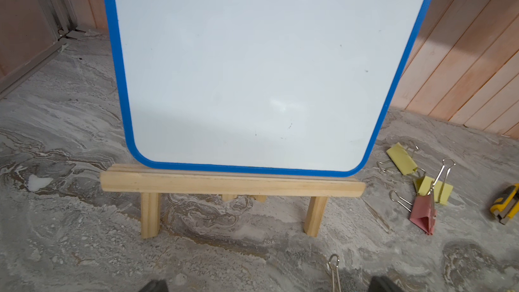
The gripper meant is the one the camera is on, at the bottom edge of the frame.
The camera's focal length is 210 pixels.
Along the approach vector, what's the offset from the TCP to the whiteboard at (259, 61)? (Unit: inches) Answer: 3.9 inches forward.
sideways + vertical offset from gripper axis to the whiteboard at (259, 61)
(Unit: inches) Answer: The gripper should go 0.2 inches left and 3.2 inches up.
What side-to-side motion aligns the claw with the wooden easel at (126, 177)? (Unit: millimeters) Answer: That's 105 millimeters left.
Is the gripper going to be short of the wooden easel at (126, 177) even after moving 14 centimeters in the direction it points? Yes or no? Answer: no
